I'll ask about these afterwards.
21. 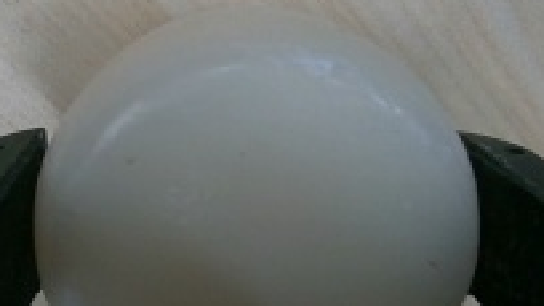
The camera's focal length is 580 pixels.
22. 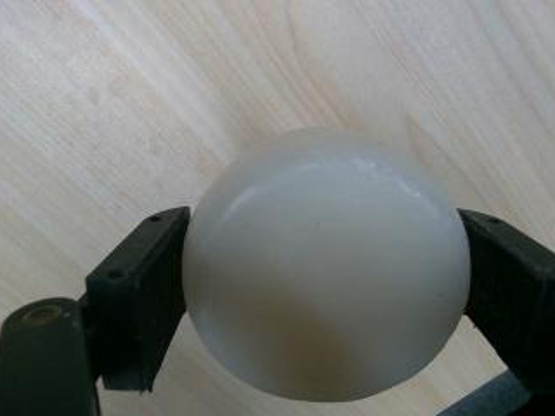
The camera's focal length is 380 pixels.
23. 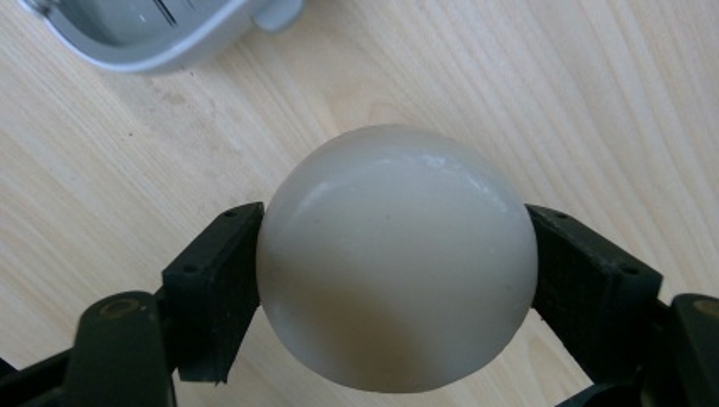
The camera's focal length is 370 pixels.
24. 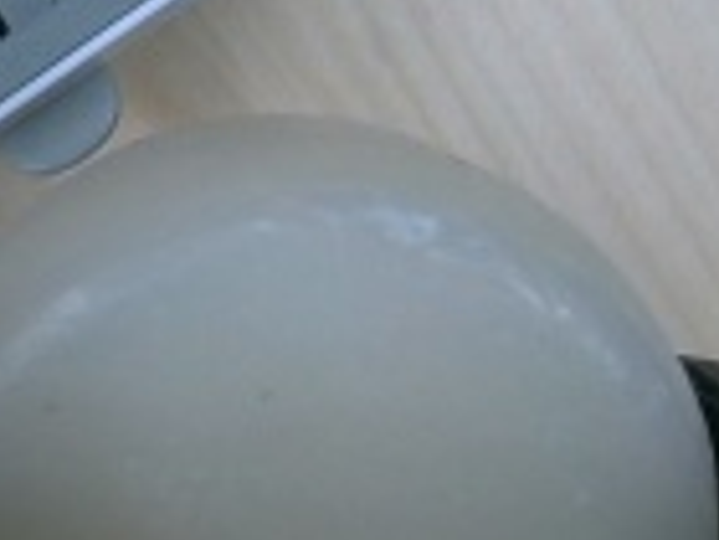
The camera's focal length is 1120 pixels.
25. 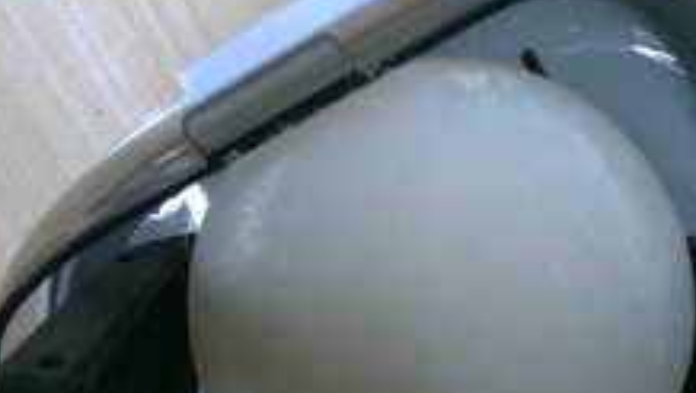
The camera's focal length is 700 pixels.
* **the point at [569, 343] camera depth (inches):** 3
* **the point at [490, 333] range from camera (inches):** 3
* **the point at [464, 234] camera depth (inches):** 3
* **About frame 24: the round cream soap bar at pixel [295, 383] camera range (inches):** 3
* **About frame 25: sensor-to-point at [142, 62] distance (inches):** 6
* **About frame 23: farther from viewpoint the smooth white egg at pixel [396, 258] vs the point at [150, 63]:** point at [150, 63]
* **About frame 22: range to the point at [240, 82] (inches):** 6
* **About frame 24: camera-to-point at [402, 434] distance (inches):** 3
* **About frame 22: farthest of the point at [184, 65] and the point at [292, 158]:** point at [184, 65]
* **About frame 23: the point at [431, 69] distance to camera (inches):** 7
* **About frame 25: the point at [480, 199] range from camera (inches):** 3
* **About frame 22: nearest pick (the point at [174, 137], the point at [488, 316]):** point at [488, 316]
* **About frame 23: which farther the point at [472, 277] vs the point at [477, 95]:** point at [477, 95]
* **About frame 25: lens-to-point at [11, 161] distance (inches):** 6
